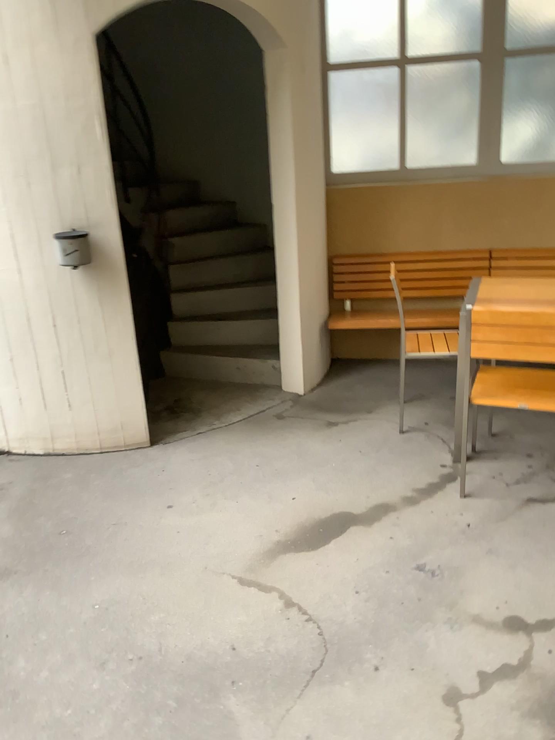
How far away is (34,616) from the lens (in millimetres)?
2066

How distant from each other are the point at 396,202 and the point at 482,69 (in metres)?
0.98

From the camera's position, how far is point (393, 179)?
421cm

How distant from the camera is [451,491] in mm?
2660

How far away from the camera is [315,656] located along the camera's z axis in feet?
5.97

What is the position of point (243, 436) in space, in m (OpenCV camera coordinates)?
(-0.18, 0.41, 3.34)

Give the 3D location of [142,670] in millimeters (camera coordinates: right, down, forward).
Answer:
(-396, 908, 1805)

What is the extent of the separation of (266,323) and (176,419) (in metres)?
1.15

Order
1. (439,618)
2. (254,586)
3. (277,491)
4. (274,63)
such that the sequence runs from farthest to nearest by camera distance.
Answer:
1. (274,63)
2. (277,491)
3. (254,586)
4. (439,618)

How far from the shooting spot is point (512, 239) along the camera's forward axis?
409 cm

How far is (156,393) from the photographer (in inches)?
161

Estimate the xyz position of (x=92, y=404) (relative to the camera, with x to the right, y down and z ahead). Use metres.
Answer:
(-0.95, 0.22, 3.19)

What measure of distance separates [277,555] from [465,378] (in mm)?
1157

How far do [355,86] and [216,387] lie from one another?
224cm

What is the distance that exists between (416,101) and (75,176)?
2.45 metres

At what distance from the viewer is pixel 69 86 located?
2725 millimetres

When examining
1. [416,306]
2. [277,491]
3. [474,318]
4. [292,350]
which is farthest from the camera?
[416,306]

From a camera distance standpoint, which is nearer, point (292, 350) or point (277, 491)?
point (277, 491)

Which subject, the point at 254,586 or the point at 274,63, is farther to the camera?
the point at 274,63

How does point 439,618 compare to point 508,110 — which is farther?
point 508,110

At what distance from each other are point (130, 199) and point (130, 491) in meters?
2.24

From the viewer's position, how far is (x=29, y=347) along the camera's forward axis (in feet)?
10.1

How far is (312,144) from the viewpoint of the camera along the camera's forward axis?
402 centimetres
